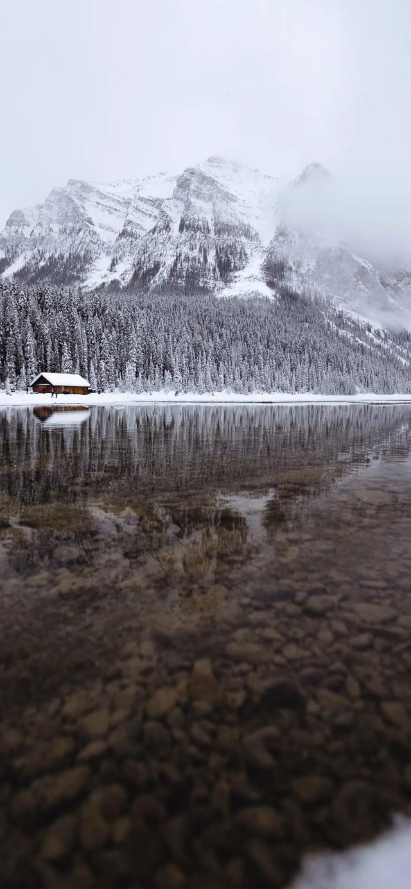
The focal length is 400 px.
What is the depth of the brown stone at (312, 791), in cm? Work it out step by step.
Edges: (291, 787), (332, 787)
Physical size: about 33.1 cm
Size in pixels = 332 - 291 = 41 px
Depth = focal length * physical size / size in pixels = 400 * 33.1 / 41 = 322.9 cm
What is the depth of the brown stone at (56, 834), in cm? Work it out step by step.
Edges: (67, 814), (52, 860)
Physical size: about 34.6 cm
Size in pixels = sqrt((67 - 52)^2 + (860 - 814)^2) = 48 px
Depth = focal length * physical size / size in pixels = 400 * 34.6 / 48 = 288.3 cm
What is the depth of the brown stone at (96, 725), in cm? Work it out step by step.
Edges: (79, 724), (110, 723)
Physical size: about 29.6 cm
Size in pixels = sqrt((110 - 79)^2 + (724 - 723)^2) = 31 px
Depth = focal length * physical size / size in pixels = 400 * 29.6 / 31 = 381.9 cm
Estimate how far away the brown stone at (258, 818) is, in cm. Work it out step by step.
Edges: (238, 818), (283, 821)
Physical size: about 33.5 cm
Size in pixels = sqrt((283 - 238)^2 + (821 - 818)^2) = 45 px
Depth = focal length * physical size / size in pixels = 400 * 33.5 / 45 = 297.8 cm
